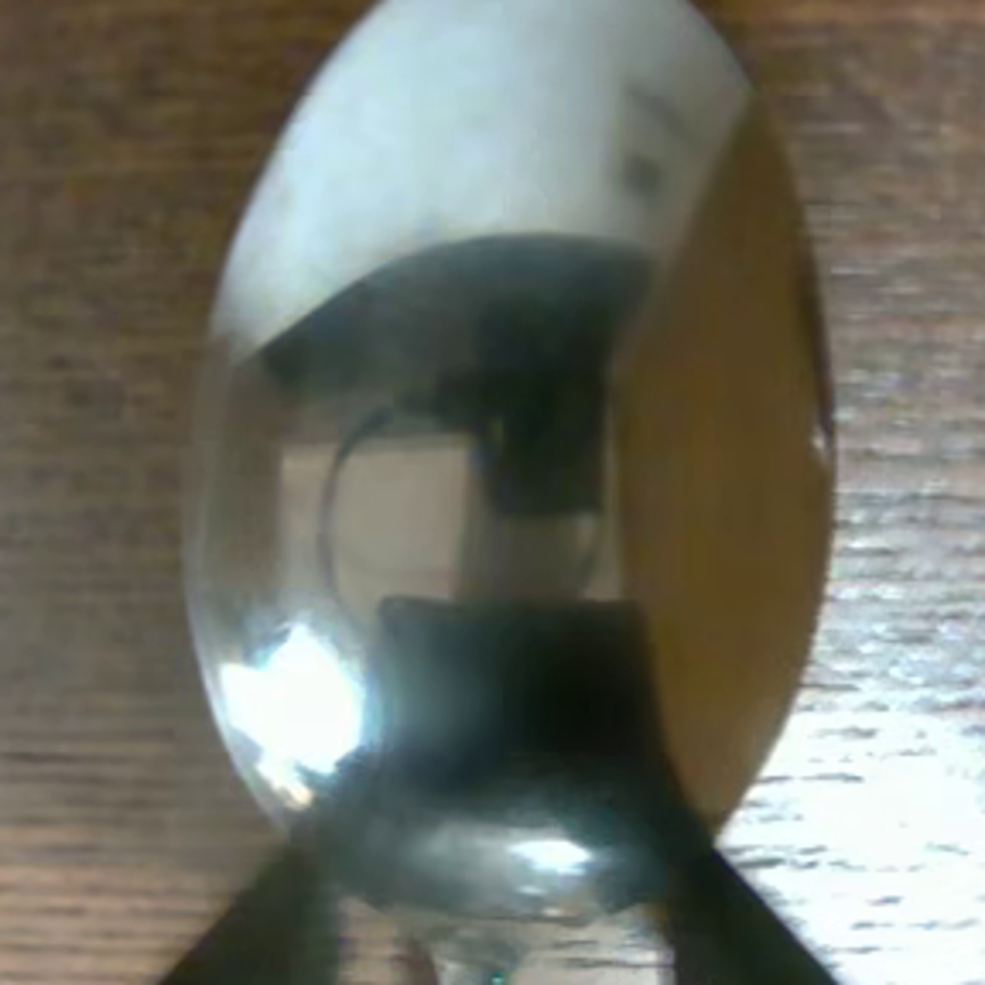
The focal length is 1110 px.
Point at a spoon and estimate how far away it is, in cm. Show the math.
Pixel: (507, 511)
Edge pixels: (186, 523), (829, 523)
Size in the image = 829 - 186 = 643 px
True size ≈ 4.3 cm
Depth = focal length * true size / size in the image = 1110 * 4.3 / 643 = 7.4 cm
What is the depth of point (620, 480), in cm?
6.9
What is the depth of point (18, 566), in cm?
8.4
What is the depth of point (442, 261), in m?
0.066
